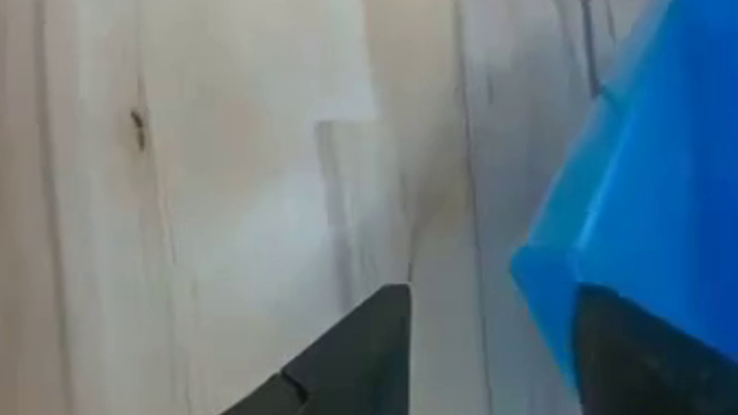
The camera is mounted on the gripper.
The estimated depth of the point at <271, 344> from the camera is 21.6cm.
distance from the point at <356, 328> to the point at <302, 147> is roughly 14.4cm
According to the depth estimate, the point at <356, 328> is 8.8cm from the camera.
